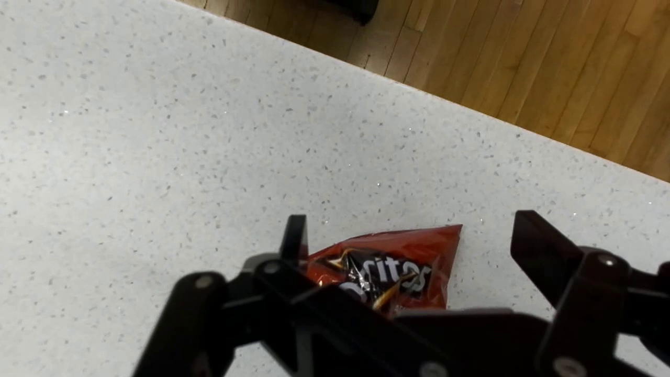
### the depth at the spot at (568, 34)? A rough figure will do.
1.01 metres

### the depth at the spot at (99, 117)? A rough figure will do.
0.25 metres

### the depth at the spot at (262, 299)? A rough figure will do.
0.11 metres

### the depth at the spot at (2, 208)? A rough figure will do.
0.25 metres

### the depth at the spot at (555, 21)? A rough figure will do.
1.01 metres

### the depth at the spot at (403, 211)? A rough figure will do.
0.26 metres

